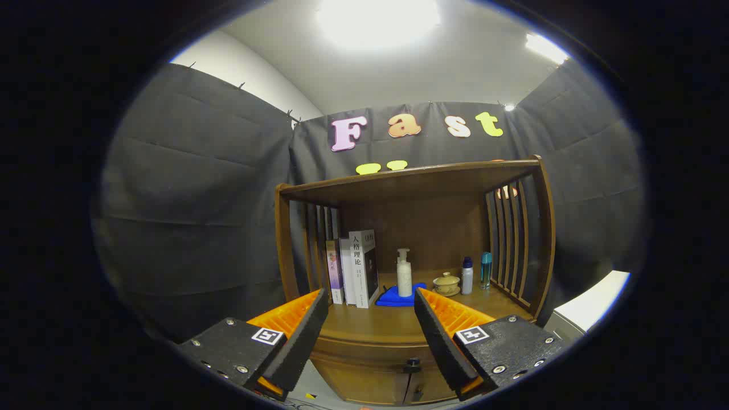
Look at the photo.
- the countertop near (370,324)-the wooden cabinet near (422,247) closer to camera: The countertop
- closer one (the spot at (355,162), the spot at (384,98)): The spot at (355,162)
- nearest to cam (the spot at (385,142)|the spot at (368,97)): The spot at (385,142)
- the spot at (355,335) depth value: 13.1 inches
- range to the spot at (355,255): 19.3 inches
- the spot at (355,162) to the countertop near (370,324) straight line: 42.6 inches
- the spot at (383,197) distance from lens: 20.9 inches
